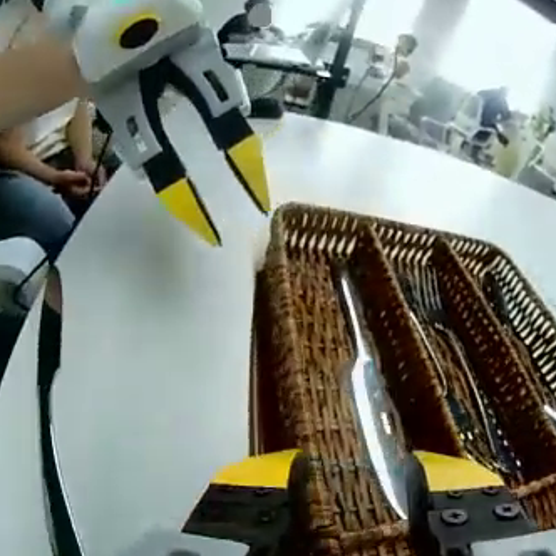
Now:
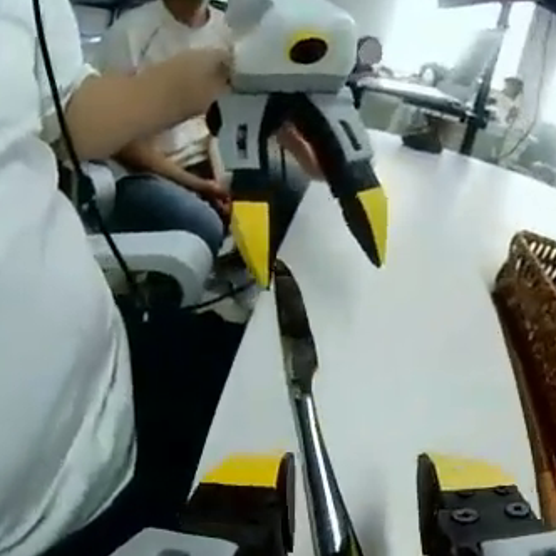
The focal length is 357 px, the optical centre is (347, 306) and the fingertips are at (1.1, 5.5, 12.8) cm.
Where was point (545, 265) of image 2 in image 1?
[323, 236]
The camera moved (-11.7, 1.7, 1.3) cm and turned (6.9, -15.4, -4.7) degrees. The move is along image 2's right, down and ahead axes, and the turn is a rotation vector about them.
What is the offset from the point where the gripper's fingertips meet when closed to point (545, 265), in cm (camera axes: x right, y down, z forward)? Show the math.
In image 1: (323, 236)
Lens distortion: too large to triangulate
Estimated depth: about 30.1 cm
Right of the camera: about 18.7 cm
Down from the camera: about -3.9 cm
From the fingertips = (right, down, depth) - fingertips = (18.7, -3.9, 30.1) - (1.1, 5.5, 12.8) = (17.6, -9.4, 17.3) cm
If I closed now, would that point be between the fingertips? no
